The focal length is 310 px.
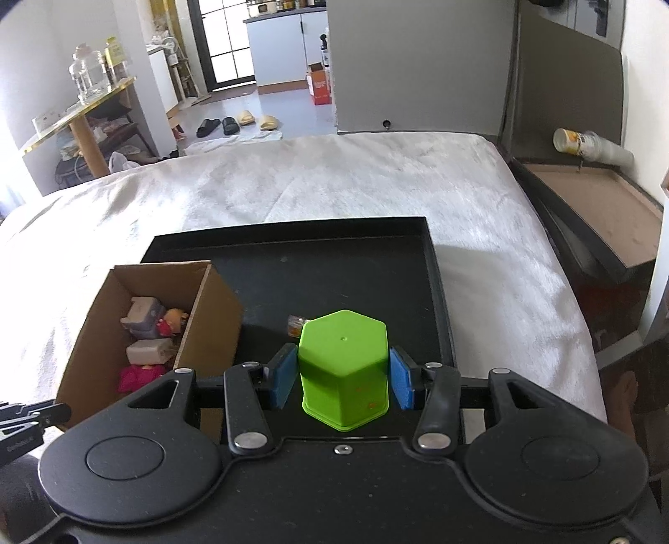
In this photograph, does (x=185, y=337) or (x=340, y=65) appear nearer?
(x=185, y=337)

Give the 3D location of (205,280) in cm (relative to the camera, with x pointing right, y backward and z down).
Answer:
(-12.6, -26.3, 0.4)

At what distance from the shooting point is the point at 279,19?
187.7 cm

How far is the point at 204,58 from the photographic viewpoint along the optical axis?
96.17 inches

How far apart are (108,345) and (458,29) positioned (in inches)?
66.37

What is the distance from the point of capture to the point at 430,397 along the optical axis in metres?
0.076

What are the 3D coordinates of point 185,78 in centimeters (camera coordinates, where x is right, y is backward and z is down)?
(-165.5, -245.9, -206.1)

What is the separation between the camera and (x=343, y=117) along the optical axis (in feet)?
4.930

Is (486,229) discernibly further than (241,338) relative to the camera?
Yes

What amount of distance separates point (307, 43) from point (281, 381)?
9.205 ft

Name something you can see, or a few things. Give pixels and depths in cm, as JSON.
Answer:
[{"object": "tray", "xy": [335, 268], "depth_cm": 39.4}, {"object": "green hexagonal container", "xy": [343, 364], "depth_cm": 12.6}, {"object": "box", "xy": [209, 318], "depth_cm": 26.4}]

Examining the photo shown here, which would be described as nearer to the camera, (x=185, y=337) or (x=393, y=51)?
(x=185, y=337)

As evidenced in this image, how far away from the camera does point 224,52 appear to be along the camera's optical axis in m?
2.442

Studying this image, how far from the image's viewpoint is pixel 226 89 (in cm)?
272.5

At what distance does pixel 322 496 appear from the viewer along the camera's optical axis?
1.68 inches

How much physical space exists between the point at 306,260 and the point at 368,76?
52.50 inches

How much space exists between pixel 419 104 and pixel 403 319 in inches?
57.44

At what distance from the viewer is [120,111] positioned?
3.962 ft
